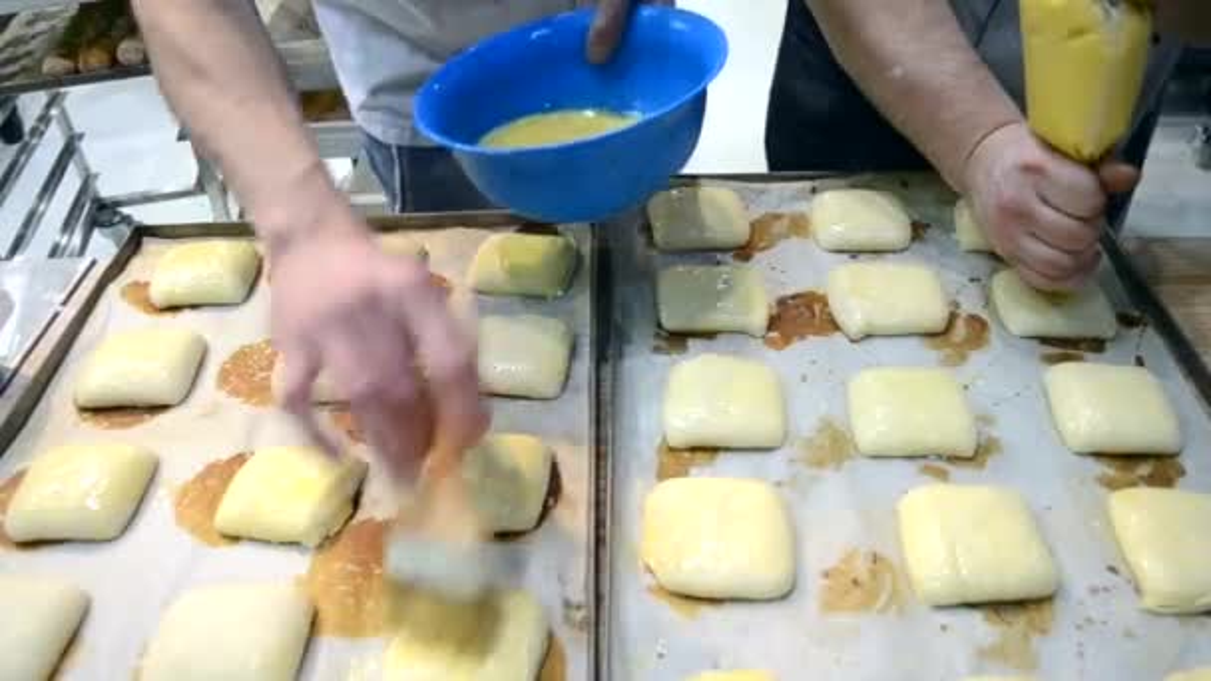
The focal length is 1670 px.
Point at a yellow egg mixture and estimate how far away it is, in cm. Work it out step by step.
Pixel: (556, 128)
Endpoints: (481, 140), (638, 116)
Size in the image = √((638 - 481)² + (140 - 116)²) = 159 px
Actual size ≈ 11.1 cm
Distance = focal length × actual size / size in the image = 1670 × 11.1 / 159 = 116.6 cm
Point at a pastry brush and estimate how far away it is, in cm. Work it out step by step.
Pixel: (441, 536)
Endpoints: (431, 456), (451, 598)
Size in the image = √((451 - 431)² + (598 - 456)²) = 143 px
Actual size ≈ 8.9 cm
Distance = focal length × actual size / size in the image = 1670 × 8.9 / 143 = 103.9 cm
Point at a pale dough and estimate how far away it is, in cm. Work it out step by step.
Pixel: (718, 538)
Endpoints: (644, 520), (793, 556)
Size in the image = √((793 - 644)² + (556 - 520)²) = 153 px
Actual size ≈ 9.6 cm
Distance = focal length × actual size / size in the image = 1670 × 9.6 / 153 = 104.8 cm
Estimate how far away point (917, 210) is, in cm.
129.5
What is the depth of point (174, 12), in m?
1.02
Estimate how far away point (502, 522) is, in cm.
106.8
